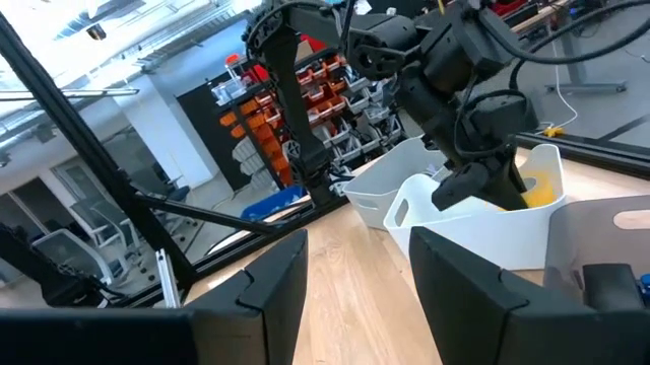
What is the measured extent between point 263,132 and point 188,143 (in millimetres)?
2733

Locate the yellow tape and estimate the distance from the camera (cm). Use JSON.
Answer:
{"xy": [542, 188], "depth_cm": 39.0}

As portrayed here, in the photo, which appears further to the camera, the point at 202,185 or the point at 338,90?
the point at 202,185

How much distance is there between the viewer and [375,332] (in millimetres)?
375

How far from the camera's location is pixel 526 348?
0.172 ft

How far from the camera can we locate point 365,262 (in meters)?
0.51

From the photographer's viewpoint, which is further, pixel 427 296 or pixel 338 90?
pixel 338 90

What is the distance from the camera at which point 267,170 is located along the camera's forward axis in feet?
9.41

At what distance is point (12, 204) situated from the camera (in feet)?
12.89

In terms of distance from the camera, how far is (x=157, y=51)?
4.55 meters

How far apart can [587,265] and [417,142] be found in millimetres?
398

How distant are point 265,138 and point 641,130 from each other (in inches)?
97.83

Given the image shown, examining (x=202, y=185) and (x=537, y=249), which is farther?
(x=202, y=185)

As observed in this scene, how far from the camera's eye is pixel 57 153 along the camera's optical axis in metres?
4.21

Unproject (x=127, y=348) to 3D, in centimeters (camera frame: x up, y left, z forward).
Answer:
(-1.8, 2.2, 3.5)

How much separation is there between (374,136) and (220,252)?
1770 millimetres

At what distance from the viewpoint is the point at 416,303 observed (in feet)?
1.26

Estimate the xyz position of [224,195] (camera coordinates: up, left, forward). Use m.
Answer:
(-0.160, 1.527, 4.927)
